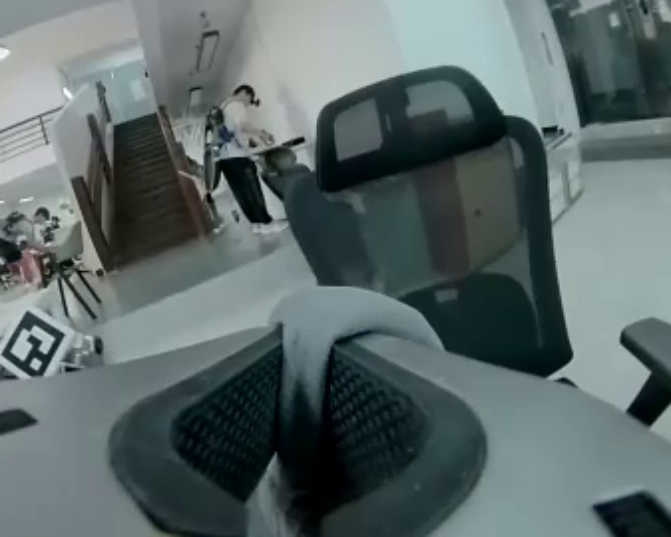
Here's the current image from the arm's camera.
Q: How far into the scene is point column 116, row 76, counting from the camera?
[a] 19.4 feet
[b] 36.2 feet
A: [a]
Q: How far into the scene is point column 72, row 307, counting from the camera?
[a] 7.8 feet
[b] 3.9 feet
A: [a]
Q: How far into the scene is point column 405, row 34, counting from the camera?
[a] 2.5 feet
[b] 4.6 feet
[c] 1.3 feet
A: [b]
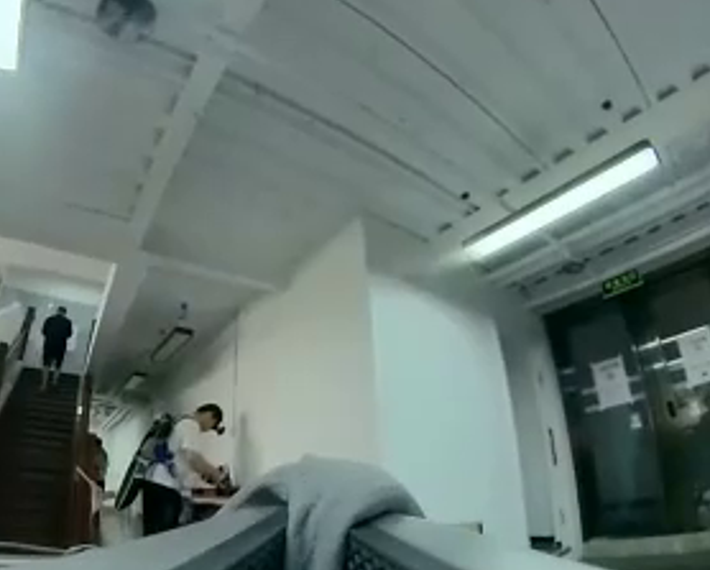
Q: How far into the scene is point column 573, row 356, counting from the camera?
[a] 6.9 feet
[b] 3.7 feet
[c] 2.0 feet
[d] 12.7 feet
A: [d]
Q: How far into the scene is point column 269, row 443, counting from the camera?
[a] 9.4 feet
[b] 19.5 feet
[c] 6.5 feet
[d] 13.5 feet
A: [a]
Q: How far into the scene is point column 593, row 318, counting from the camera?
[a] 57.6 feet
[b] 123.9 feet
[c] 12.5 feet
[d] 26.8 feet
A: [c]
